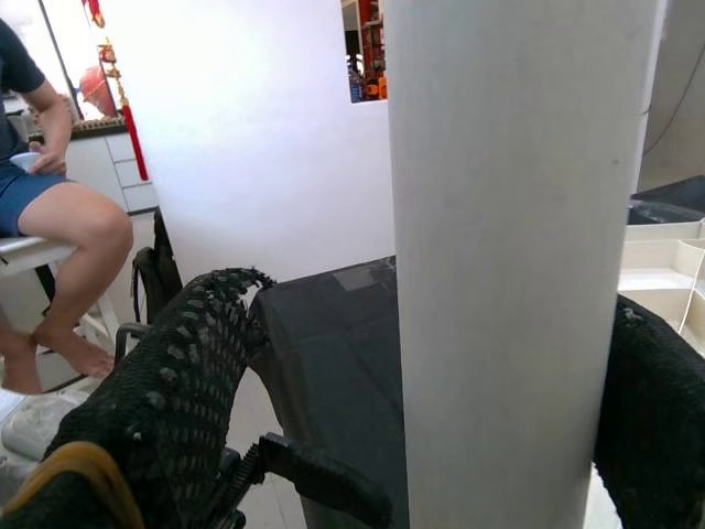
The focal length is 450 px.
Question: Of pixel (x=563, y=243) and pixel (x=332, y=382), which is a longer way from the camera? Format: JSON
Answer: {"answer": "pixel (x=332, y=382)"}

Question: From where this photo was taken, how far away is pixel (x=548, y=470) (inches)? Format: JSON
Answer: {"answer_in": 3}

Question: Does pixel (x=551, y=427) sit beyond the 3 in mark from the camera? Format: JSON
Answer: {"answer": false}

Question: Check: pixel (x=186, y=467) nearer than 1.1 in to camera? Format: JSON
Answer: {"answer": false}

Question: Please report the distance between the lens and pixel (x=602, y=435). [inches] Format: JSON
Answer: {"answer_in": 3}

